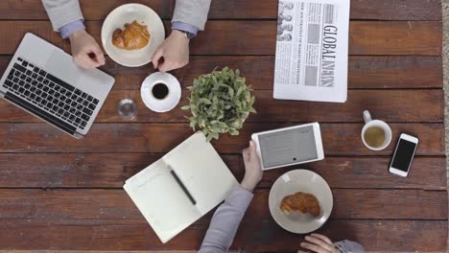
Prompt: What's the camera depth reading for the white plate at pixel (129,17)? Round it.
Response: approximately 2.1 m

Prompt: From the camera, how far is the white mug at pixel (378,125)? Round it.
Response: approximately 2.1 m

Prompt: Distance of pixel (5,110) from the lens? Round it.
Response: approximately 2.1 m

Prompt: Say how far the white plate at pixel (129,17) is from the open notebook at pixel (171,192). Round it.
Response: approximately 0.5 m

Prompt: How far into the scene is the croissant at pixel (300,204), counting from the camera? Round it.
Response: approximately 2.1 m

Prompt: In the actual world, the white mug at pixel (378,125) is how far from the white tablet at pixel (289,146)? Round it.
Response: approximately 0.3 m

